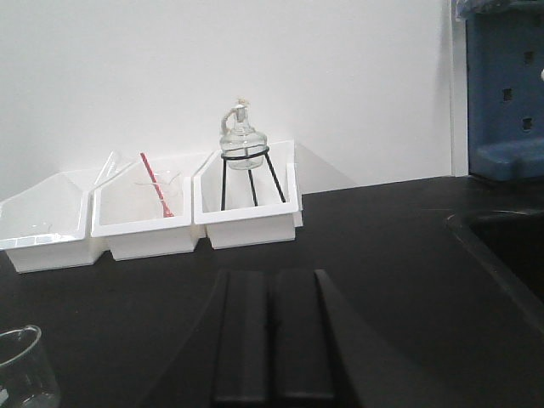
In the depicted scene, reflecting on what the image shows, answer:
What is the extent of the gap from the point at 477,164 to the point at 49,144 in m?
0.799

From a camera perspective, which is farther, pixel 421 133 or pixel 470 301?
pixel 421 133

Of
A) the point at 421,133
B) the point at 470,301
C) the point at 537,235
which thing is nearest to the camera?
the point at 470,301

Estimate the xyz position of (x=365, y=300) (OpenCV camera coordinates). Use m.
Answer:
(0.104, 0.120, 0.460)

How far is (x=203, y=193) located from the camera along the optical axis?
0.628 meters

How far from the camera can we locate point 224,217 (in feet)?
1.967

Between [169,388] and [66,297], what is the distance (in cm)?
57.4

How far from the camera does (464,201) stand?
67.3cm

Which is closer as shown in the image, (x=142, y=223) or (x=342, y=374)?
(x=342, y=374)

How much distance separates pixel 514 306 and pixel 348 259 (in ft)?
0.640

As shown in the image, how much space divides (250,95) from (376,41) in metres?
0.241

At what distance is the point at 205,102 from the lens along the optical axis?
2.570 feet

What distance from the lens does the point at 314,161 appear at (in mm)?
810

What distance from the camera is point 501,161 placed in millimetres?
684

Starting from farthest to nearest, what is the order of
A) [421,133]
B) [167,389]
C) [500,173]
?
[421,133]
[500,173]
[167,389]

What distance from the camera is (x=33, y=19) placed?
0.749 meters

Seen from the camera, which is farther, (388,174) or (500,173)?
(388,174)

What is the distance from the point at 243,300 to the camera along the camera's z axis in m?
0.098

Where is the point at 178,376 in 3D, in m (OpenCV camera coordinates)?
(-0.016, 0.033, 0.074)

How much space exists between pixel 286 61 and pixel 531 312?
1.777ft

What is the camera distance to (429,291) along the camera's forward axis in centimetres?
45.8

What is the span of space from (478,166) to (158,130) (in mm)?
589

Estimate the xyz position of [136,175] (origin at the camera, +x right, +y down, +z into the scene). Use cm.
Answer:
(-24.6, -2.8, 77.0)
